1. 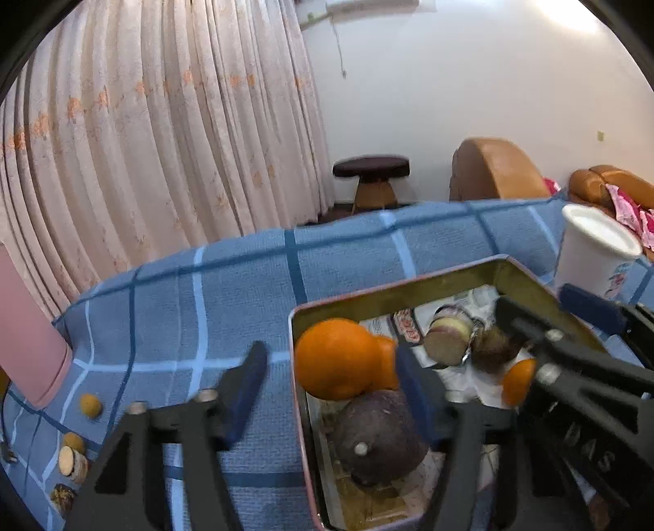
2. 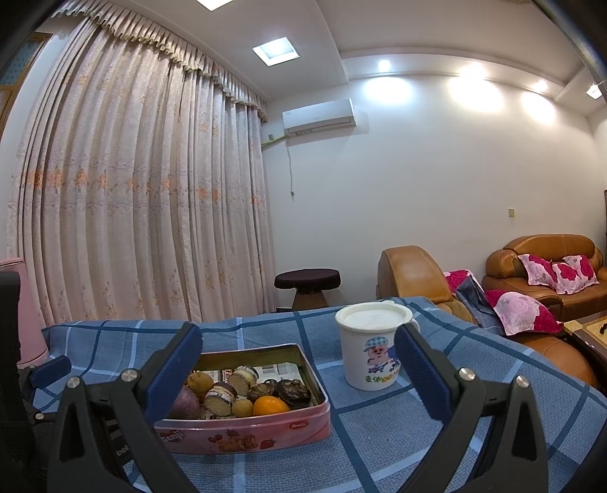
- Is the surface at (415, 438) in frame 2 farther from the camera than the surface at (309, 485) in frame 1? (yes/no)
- yes
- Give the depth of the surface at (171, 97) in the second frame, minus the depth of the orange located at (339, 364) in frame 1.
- 1.071 m
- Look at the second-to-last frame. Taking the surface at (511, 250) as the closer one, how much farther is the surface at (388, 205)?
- 1.719 m
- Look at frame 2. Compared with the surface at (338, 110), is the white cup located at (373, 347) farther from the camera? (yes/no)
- no
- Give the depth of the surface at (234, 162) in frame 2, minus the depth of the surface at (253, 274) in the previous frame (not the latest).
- 1.806 m
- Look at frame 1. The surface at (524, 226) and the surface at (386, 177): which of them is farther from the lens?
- the surface at (386, 177)
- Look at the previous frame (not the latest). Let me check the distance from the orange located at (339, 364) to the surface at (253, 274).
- 0.147 m
